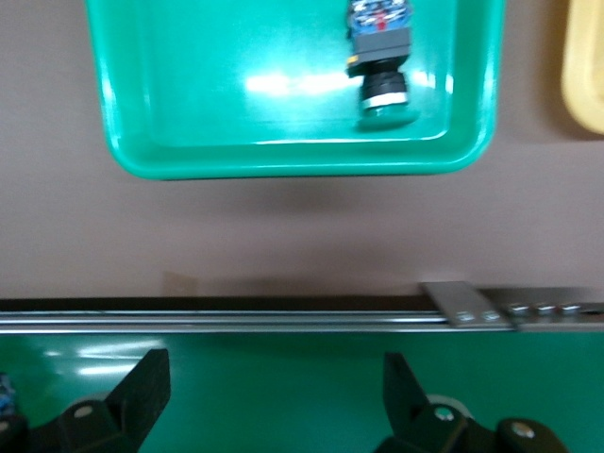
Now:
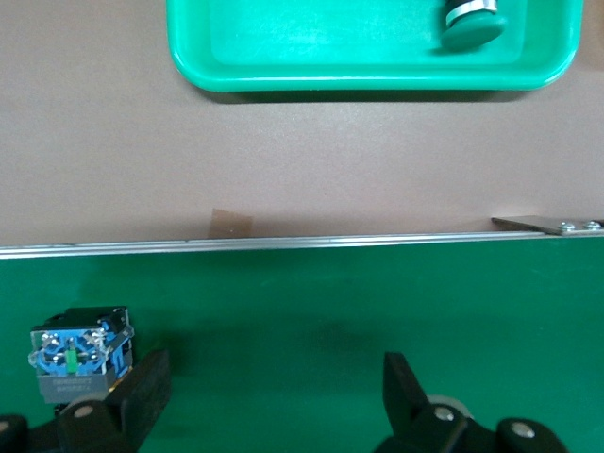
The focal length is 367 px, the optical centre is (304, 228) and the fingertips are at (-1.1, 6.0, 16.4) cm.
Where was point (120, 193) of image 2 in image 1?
[77, 258]
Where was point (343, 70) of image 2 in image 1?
[268, 155]
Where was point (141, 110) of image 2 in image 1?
[88, 187]
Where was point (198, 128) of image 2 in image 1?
[142, 202]
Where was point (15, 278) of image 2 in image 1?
out of view
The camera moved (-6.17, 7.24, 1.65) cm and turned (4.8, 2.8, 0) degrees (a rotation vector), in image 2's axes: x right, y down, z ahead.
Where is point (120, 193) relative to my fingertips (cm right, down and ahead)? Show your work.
Same point in image 1: (77, 258)
Lens distortion: small
Without the rotation = (77, 258) rotated by (-4.8, -2.8, 0) degrees = (49, 291)
Disparity in y = 291 - 193 = 98 px
Pixels from centre = 291 - 228 = 63 px
Depth = (focal length * move down - pixels from centre * move ahead) / disparity = (367 * 7.24 - 63 * 1.65) / 98 = (2657.08 - 103.95) / 98 = 2553.13 / 98 = 26.1 cm
Right of the camera = (x - centre x) * depth / focal length = (120 - 304) * 26.1 / 367 = -13.1 cm
Down from the camera = (y - centre y) * depth / focal length = (193 - 228) * 26.1 / 367 = -2.5 cm
From the fingertips = (right, down, depth) - fingertips = (-13.1, -2.5, 26.1) - (-1.1, 6.0, 16.4) = (-12.0, -8.5, 9.7) cm
Is that point where the fingertips would close? no
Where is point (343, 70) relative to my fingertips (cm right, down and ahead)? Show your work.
Same point in image 1: (268, 155)
Lens distortion: small
Without the rotation = (268, 155) rotated by (-4.8, -2.8, 0) degrees = (250, 186)
Disparity in y = 186 - 70 = 116 px
Pixels from centre = 186 - 228 = -42 px
Depth = (focal length * move down - pixels from centre * move ahead) / disparity = (367 * 7.24 - (-42) * 1.65) / 116 = (2657.08 - (-69.3)) / 116 = 2726.38 / 116 = 23.5 cm
Right of the camera = (x - centre x) * depth / focal length = (343 - 304) * 23.5 / 367 = 2.5 cm
Down from the camera = (y - centre y) * depth / focal length = (70 - 228) * 23.5 / 367 = -10.1 cm
From the fingertips = (right, down, depth) - fingertips = (2.5, -10.1, 23.5) - (-1.1, 6.0, 16.4) = (3.6, -16.1, 7.1) cm
Is that point where the fingertips would close? no
